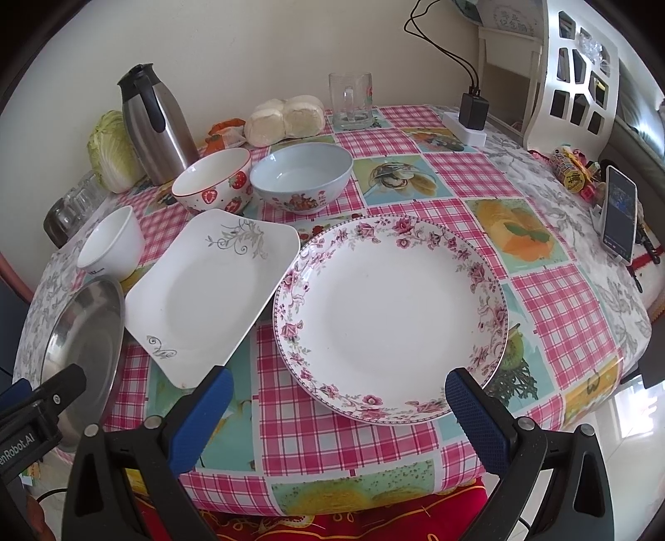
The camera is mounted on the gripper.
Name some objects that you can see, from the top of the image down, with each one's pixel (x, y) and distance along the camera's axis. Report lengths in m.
- clear glass mug: [351, 94]; 0.334 m
- black power adapter: [473, 113]; 0.324 m
- white power strip: [471, 137]; 0.357 m
- small white bowl: [302, 178]; 0.283 m
- small white bowl: [220, 179]; 0.331 m
- white square plate: [193, 308]; 0.220 m
- white floral round plate: [372, 316]; 0.202 m

